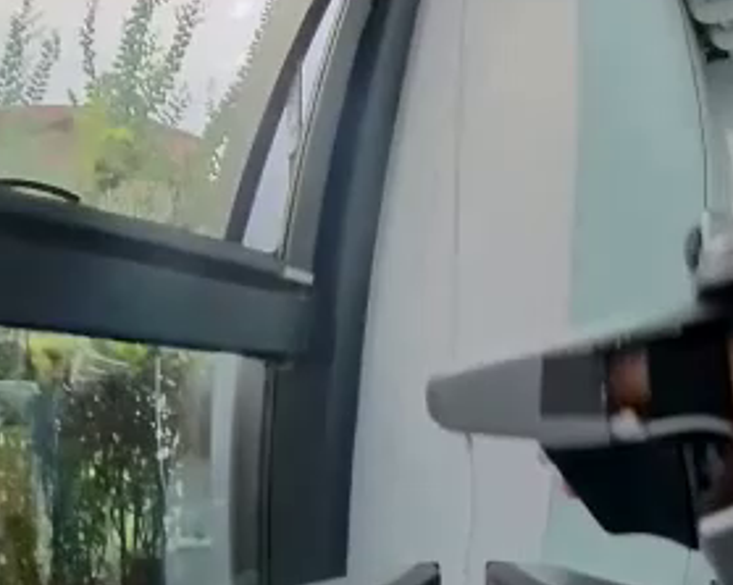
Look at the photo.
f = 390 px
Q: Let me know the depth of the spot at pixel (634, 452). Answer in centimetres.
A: 11.6 cm.
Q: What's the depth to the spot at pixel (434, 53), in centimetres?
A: 45.2 cm.
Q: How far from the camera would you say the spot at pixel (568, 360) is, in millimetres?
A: 98 mm.
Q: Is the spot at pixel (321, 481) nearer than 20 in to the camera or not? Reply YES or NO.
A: YES.
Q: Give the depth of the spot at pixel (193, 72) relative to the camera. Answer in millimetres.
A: 559 mm.
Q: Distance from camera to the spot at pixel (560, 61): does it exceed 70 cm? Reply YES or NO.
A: NO.
